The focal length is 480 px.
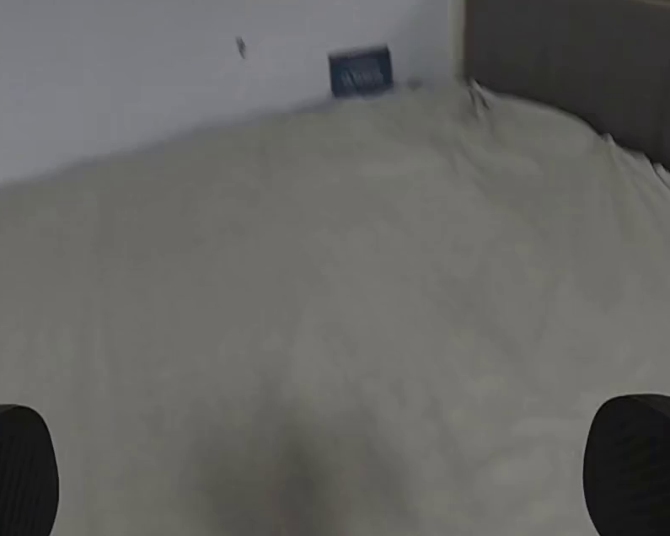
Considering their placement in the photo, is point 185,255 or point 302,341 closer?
point 302,341

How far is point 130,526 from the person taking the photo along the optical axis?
0.361 metres

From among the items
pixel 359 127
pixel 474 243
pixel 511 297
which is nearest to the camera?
pixel 511 297

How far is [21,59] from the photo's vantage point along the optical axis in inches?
33.29

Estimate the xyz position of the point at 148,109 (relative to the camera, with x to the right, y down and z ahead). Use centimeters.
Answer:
(-44.5, -36.1, 103.4)

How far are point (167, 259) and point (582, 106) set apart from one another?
79.9 cm

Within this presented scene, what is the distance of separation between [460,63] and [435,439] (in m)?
1.050

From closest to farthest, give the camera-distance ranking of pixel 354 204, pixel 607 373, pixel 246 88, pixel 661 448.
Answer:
pixel 661 448, pixel 607 373, pixel 354 204, pixel 246 88

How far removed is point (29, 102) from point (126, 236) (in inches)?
20.69

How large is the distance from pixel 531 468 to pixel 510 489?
0.029m

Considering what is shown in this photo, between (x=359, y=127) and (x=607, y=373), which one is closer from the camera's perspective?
(x=607, y=373)

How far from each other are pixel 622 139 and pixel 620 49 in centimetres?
16.4

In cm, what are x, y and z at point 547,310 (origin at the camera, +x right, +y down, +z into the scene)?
(24.4, 5.7, 52.5)

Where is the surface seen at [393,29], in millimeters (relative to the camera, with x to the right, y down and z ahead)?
(158, -622, 1148)

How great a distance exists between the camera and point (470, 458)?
40.8 cm

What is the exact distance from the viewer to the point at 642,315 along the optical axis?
495 mm

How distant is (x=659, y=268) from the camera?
54.1 cm

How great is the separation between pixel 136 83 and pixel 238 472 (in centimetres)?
91.4

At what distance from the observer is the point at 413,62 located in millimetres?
1224

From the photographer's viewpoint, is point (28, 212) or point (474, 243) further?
point (28, 212)

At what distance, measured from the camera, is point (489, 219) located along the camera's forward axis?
2.188 ft

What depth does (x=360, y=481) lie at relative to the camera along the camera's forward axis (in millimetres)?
400

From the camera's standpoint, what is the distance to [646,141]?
0.702 metres
